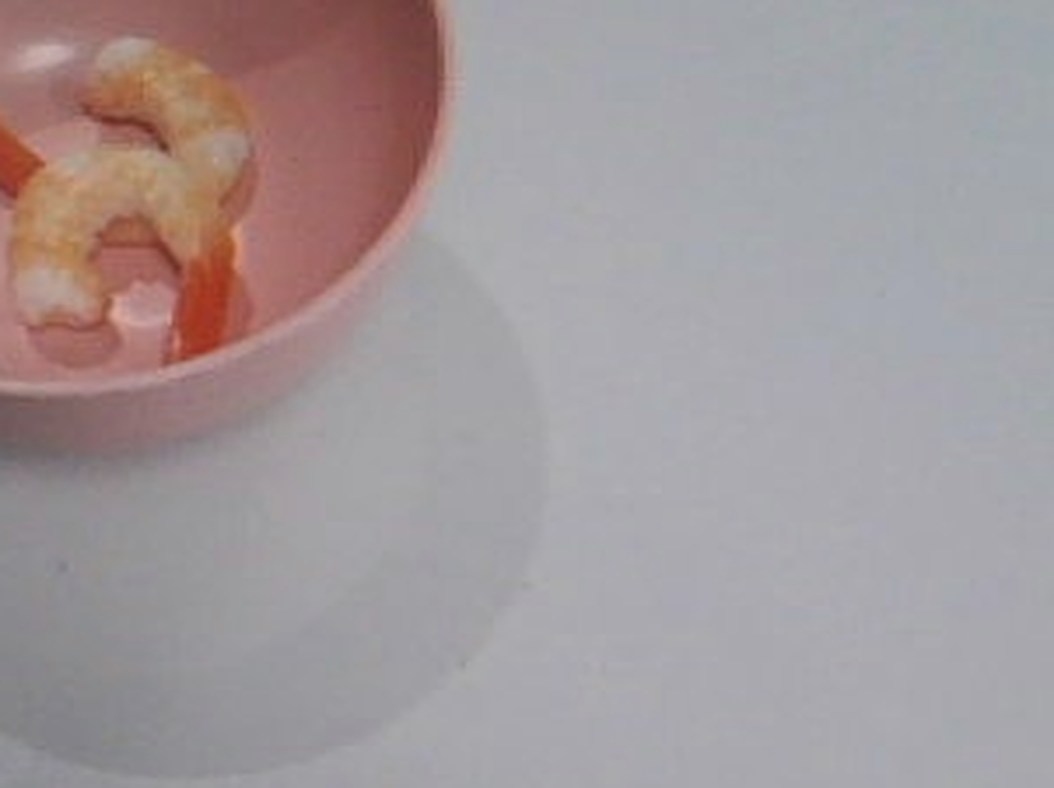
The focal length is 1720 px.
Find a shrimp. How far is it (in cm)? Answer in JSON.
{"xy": [152, 85], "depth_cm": 34.5}
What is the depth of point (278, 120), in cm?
34.6
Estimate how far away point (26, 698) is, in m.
0.316
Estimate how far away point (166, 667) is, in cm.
32.0
